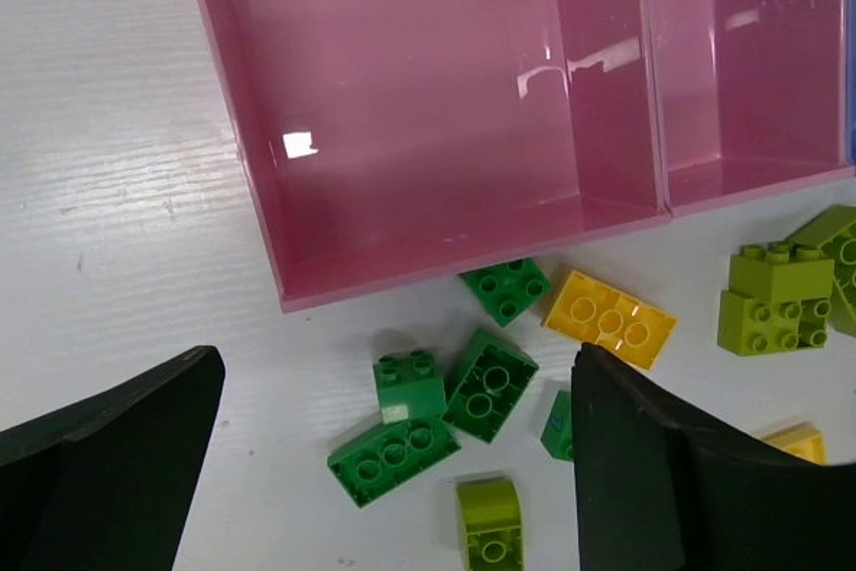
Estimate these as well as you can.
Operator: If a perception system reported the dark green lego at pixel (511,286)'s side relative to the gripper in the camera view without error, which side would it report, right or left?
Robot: right
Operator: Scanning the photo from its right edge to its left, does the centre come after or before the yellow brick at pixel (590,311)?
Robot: after
